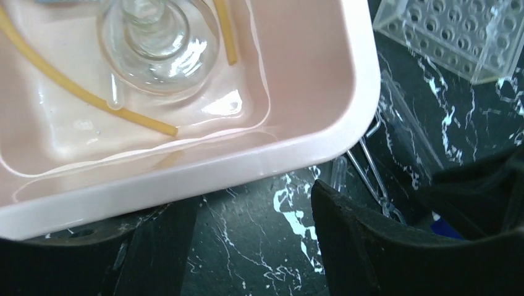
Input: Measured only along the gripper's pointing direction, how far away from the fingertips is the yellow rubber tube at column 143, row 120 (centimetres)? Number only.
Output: 7.5
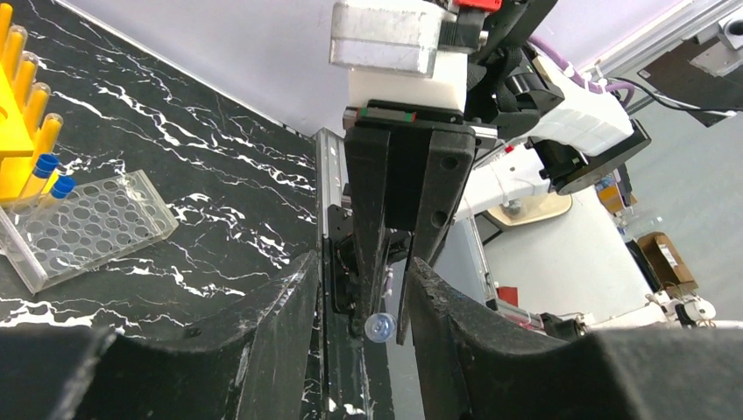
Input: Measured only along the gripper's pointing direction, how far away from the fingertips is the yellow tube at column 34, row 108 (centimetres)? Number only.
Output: 20.1
